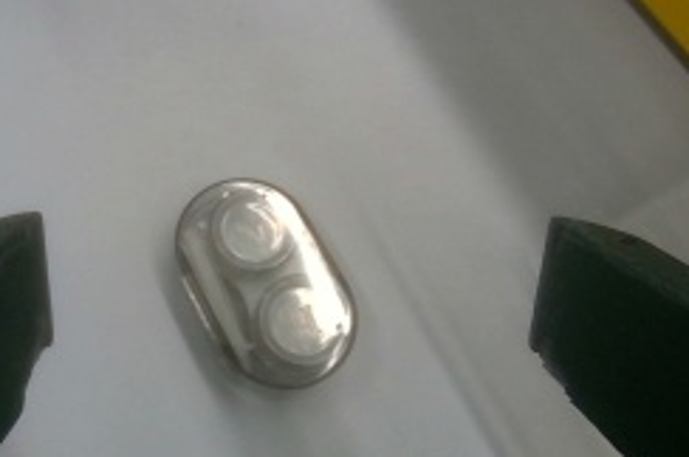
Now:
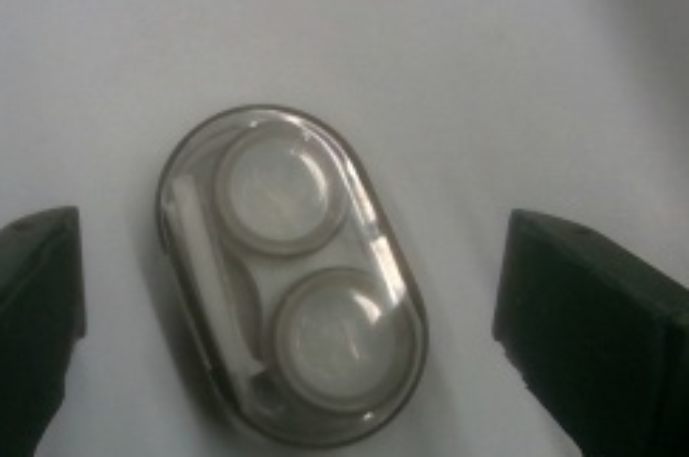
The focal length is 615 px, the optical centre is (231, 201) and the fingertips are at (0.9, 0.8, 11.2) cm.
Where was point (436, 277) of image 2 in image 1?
[362, 283]
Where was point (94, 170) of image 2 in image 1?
[129, 234]
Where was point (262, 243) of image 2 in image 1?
[244, 264]
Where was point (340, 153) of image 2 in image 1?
[289, 206]
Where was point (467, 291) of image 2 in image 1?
[385, 293]
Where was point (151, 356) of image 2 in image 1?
[175, 354]
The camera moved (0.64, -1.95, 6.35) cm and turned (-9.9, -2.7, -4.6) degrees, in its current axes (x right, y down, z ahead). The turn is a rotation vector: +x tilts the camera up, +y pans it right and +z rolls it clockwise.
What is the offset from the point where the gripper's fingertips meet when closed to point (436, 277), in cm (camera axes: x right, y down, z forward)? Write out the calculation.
Same point in image 1: (362, 283)
Lens distortion: small
Corrected for the turn = (362, 283) rotated by (9.9, 2.7, 4.6) degrees = (388, 188)
Parallax in y = 188 − 277 = -89 px
Pixels from centre = 188 − 201 = -13 px
Depth = (focal length × move down − pixels from centre × move ahead) ÷ parallax = (615 × (-1.95) − (-13) × 6.35) ÷ (-89) = (-1199.25 − (-82.55)) ÷ (-89) = -1116.7 ÷ (-89) = 12.5 cm
Right of the camera = (x − centre x) × depth ÷ focal length = (436 − 231) × 12.5 ÷ 615 = 4.2 cm
Down from the camera = (y − centre y) × depth ÷ focal length = (277 − 201) × 12.5 ÷ 615 = 1.5 cm
From the fingertips = (right, down, depth) − fingertips = (4.2, 1.5, 12.5) − (0.9, 0.8, 11.2) = (3.3, 0.7, 1.3) cm
Is that point where the fingertips would close? maybe
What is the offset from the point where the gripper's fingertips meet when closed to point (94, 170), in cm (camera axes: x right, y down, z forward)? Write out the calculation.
Same point in image 1: (129, 234)
Lens distortion: small
Corrected for the turn = (129, 234) rotated by (9.9, 2.7, 4.6) degrees = (160, 120)
Parallax in x = 160 − 94 = 66 px
Pixels from centre = 160 − 231 = -71 px
Depth = (focal length × move right − pixels from centre × move ahead) ÷ parallax = (615 × 0.64 − (-71) × 6.35) ÷ 66 = (393.6 − (-450.85)) ÷ 66 = 844.45 ÷ 66 = 12.8 cm
Right of the camera = (x − centre x) × depth ÷ focal length = (94 − 231) × 12.8 ÷ 615 = -2.9 cm
Down from the camera = (y − centre y) × depth ÷ focal length = (170 − 201) × 12.8 ÷ 615 = -0.6 cm
From the fingertips = (right, down, depth) − fingertips = (-2.9, -0.6, 12.8) − (0.9, 0.8, 11.2) = (-3.8, -1.4, 1.6) cm
Is that point where the fingertips would close? no
